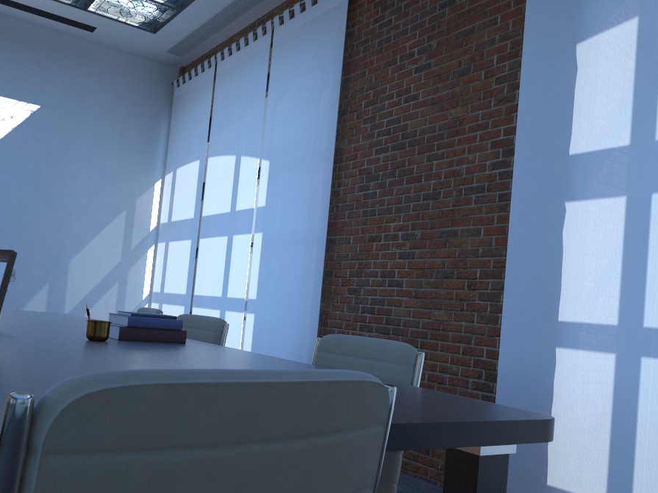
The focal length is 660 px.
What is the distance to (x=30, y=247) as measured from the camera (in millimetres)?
7531

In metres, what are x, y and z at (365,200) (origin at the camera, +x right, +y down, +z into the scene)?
(0.28, -0.34, 4.97)

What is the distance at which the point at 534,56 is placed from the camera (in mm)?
3738

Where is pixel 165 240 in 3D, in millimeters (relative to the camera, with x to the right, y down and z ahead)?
(-2004, -71, 8067)

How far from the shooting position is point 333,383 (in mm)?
812

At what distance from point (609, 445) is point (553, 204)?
4.09ft

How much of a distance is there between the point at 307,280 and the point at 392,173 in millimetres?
1181

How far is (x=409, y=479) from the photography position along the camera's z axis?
408cm

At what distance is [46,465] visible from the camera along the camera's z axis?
59 cm

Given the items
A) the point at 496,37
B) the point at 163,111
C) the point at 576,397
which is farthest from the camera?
the point at 163,111

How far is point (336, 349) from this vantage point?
2449mm

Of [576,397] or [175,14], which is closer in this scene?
[576,397]

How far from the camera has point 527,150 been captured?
3681 millimetres

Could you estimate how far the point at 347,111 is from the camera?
5.33 m

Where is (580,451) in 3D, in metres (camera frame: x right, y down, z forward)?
(1.23, 1.00, 3.15)

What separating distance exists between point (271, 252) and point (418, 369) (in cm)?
386

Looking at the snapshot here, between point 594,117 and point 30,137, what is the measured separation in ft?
21.0

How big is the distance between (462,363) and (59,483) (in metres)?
3.55

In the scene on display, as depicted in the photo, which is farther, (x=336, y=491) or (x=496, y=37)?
(x=496, y=37)

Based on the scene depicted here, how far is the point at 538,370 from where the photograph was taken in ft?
11.2

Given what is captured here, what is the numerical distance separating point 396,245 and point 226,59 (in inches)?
145

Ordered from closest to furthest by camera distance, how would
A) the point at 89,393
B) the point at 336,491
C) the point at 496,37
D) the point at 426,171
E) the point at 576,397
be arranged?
the point at 89,393, the point at 336,491, the point at 576,397, the point at 496,37, the point at 426,171

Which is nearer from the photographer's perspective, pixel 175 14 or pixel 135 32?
pixel 175 14
